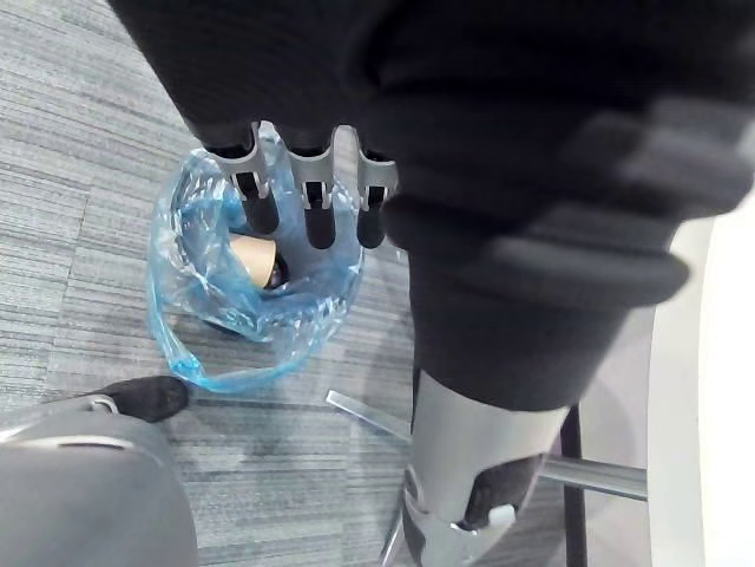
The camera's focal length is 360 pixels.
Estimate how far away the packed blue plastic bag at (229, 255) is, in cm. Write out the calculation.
Real size ≈ 22.1 cm
Edge pixels: (158, 200), (330, 334)
Size in pixels = √((330 - 158)² + (334 - 200)²) = 218 px
Depth = focal length · real size / size in pixels = 360 · 22.1 / 218 = 36.5 cm
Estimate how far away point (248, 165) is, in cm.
14.3
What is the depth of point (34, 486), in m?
0.17
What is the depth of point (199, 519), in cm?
51.8
